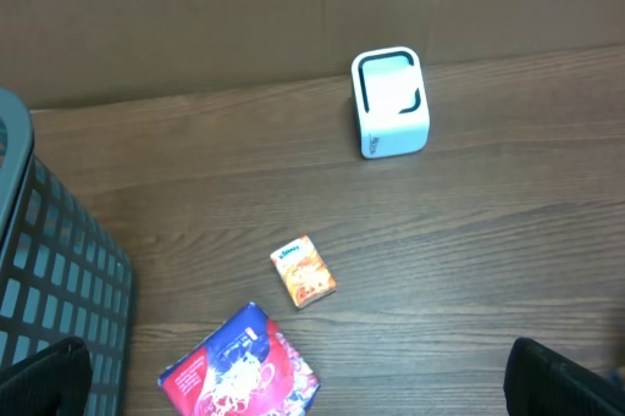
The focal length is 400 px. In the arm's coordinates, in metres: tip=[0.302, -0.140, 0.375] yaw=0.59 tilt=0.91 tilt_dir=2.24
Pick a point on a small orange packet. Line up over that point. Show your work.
Small orange packet: at (302, 267)
Going straight down, the gripper lands at: (320, 400)
Offset right in the picture ≈ -0.019 m
Offset up in the picture ≈ 0.145 m
Picture right, in the arm's axes = (cos(yaw), sin(yaw)) = (cos(0.59), sin(0.59)) = (0.831, 0.556)
Picture up, in the arm's axes = (-sin(yaw), cos(yaw)) = (-0.556, 0.831)
Move = offset right · picture right + offset up · picture up = -0.019 · (0.831, 0.556) + 0.145 · (-0.556, 0.831) = (-0.096, 0.110) m
New position = tip + move = (0.302, -0.140) + (-0.096, 0.110) = (0.206, -0.030) m
Distance to move = √((-0.096)² + 0.110²) = 0.146 m
Already lined up (within 0.02 m)? 0.146 ≥ 0.02, so no
